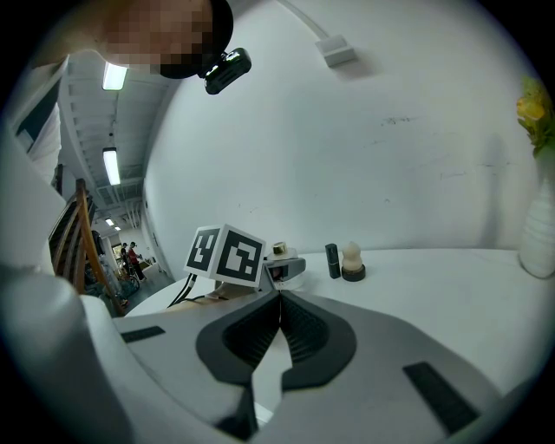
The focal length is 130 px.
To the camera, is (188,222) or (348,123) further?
(188,222)

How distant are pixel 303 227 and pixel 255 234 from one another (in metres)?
0.211

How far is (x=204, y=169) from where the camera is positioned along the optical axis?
61.6 centimetres

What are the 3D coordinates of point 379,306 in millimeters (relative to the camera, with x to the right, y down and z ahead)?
(162, 136, 159)

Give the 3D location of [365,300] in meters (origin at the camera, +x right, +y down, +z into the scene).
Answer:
(0.149, 0.134, 0.182)

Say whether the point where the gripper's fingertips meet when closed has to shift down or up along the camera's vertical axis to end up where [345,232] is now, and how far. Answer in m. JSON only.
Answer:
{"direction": "up", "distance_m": 0.025}

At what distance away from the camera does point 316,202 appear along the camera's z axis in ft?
1.189

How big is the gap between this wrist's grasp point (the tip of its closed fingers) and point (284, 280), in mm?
106

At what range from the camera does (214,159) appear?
55.1cm

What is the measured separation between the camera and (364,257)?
0.291 m

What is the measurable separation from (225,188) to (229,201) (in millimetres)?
61

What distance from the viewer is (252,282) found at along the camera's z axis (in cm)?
14.6

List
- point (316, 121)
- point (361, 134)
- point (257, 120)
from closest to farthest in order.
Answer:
1. point (361, 134)
2. point (316, 121)
3. point (257, 120)

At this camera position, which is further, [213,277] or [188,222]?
[188,222]

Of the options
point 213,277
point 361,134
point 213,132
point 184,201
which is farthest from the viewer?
point 184,201

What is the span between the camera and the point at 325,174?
329 millimetres

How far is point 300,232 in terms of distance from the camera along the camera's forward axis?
0.414 metres

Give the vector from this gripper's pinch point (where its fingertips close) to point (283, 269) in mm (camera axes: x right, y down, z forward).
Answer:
(13, 20, 92)

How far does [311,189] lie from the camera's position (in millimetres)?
360

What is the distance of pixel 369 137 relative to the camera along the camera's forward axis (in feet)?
0.808

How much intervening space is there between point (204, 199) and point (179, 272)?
1.663 metres

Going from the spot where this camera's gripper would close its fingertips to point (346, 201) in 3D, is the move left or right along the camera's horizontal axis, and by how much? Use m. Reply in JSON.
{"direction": "right", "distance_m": 0.184}

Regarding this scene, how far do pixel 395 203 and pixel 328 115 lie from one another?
284 millimetres

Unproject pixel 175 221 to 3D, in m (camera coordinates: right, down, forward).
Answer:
(-1.011, -0.012, 1.085)

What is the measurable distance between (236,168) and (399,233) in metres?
0.584

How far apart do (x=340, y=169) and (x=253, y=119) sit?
35.3 cm

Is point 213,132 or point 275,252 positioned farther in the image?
point 213,132
